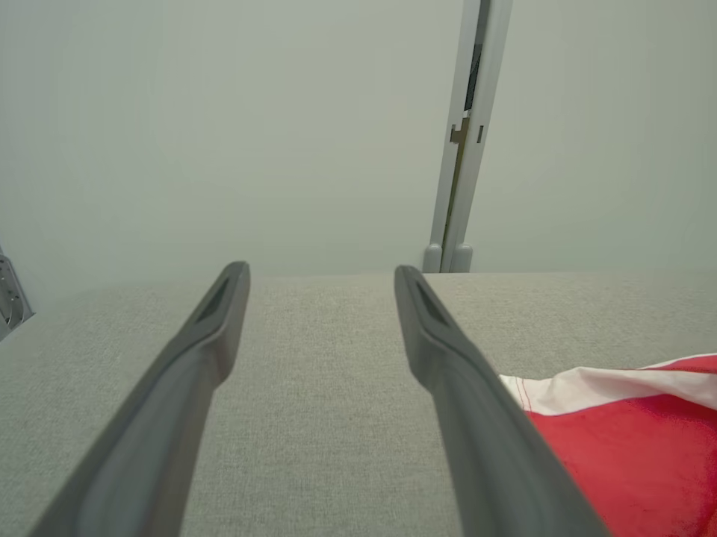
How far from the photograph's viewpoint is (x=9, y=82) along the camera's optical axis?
1.845ft

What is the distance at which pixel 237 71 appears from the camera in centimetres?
63.4

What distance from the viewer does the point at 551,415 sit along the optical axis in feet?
0.904

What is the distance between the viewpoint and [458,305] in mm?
414

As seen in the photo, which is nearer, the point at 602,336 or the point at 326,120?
the point at 602,336

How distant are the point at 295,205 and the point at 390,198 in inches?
8.17

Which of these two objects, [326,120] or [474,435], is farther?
[326,120]

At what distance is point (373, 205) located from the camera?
31.65 inches

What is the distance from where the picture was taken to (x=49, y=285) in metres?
0.765

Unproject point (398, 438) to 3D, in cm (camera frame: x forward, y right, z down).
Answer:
(26.1, 2.7, 11.8)

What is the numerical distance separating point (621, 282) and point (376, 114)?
0.485m

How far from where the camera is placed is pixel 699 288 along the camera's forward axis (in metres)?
0.494

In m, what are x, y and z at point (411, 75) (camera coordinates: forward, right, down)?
(0.690, 0.099, -0.365)

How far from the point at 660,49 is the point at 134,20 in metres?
0.974

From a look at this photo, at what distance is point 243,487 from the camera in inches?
8.70

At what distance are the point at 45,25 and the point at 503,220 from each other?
0.976m
